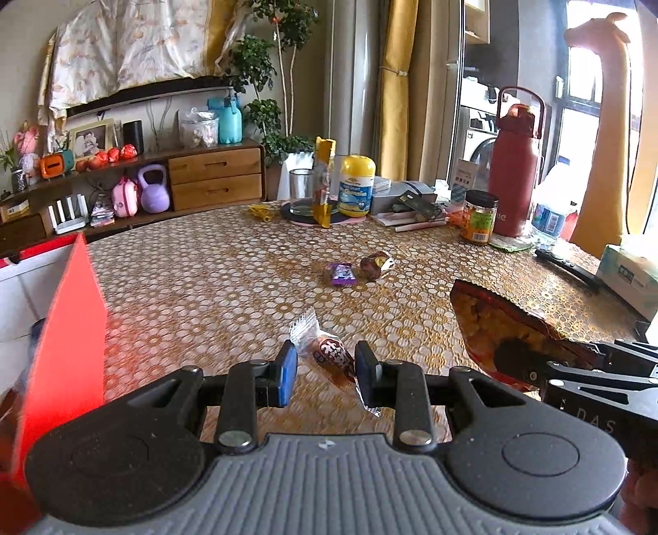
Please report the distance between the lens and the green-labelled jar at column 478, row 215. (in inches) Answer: 17.7 inches or so.
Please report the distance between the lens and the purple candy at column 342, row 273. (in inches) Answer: 14.4 inches or so.
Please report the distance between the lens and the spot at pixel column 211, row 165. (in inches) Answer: 54.8 inches or so.
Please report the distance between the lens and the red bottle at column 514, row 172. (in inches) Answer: 18.2 inches or so.
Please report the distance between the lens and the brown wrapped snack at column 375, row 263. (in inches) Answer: 14.3 inches or so.
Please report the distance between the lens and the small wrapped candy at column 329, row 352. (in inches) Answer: 5.5 inches or so.
